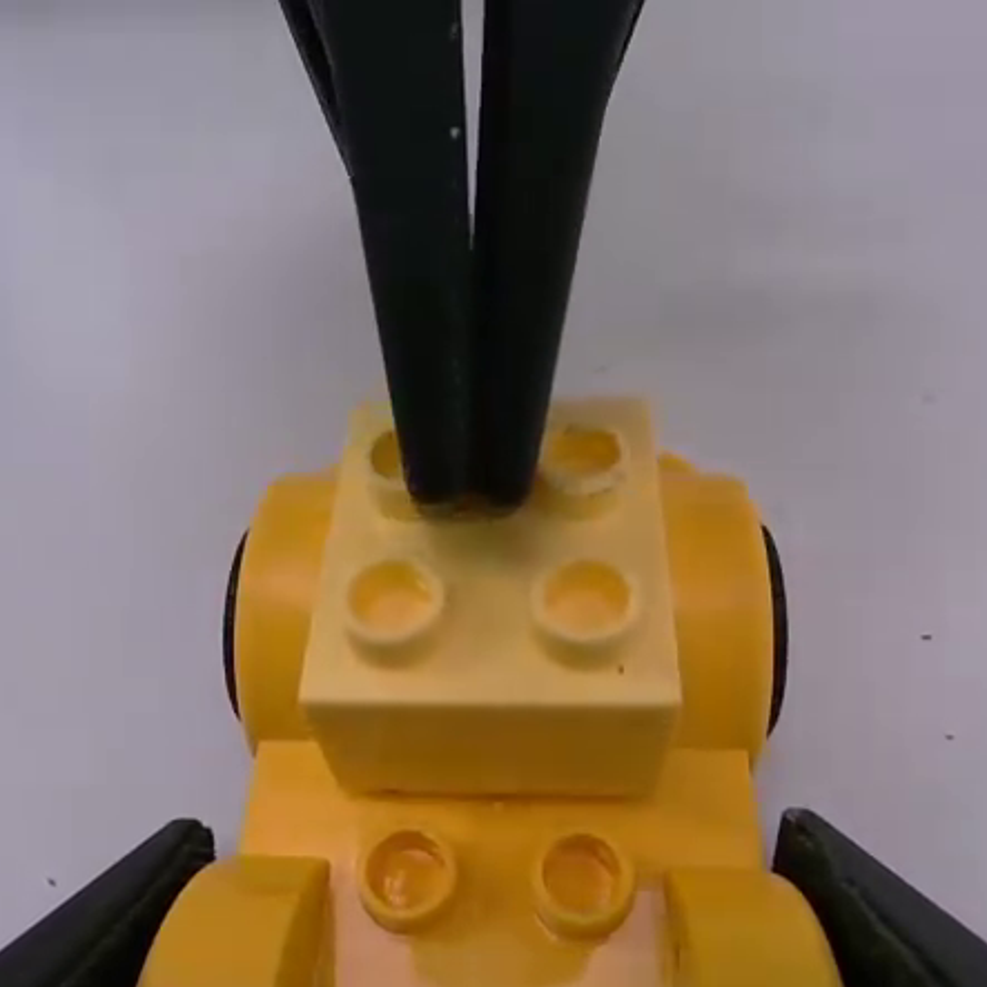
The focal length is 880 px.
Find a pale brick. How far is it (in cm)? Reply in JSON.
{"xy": [493, 709], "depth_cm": 7.1}
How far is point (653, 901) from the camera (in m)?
0.08
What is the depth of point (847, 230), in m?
0.17
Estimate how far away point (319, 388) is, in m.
0.15
